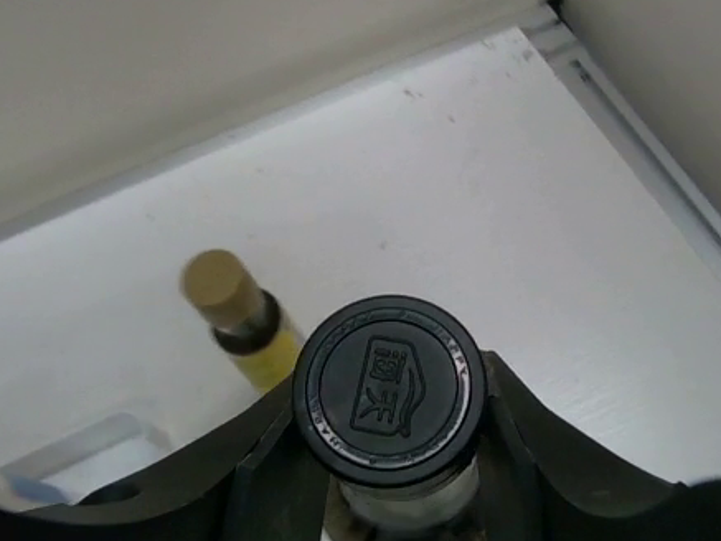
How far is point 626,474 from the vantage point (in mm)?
75

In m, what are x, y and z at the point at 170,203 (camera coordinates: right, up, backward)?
(-0.141, 0.050, -0.505)

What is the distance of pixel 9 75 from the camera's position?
43.5 cm

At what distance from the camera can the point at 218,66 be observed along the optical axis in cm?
49.3

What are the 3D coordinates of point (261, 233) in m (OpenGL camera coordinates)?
(-0.070, 0.027, -0.479)

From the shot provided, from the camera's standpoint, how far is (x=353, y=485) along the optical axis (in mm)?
107

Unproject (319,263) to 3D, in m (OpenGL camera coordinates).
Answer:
(-0.028, 0.005, -0.460)

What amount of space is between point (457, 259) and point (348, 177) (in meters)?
0.108

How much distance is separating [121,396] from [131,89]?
0.708ft

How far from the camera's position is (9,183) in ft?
1.677

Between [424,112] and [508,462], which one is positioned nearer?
[508,462]

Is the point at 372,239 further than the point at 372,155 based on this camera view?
No

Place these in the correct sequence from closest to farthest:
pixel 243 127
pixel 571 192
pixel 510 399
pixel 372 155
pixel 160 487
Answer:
pixel 160 487 → pixel 510 399 → pixel 571 192 → pixel 372 155 → pixel 243 127

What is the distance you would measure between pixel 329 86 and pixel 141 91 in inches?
5.66

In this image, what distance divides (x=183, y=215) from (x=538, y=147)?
0.269 meters

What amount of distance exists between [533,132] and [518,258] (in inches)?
4.31

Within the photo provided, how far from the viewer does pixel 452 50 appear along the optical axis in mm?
537

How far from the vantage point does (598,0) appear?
51.3 cm

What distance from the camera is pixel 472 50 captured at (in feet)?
1.747

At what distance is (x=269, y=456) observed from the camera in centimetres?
9.0

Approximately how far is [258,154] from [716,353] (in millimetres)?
358

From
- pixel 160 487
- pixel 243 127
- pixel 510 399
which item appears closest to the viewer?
pixel 160 487
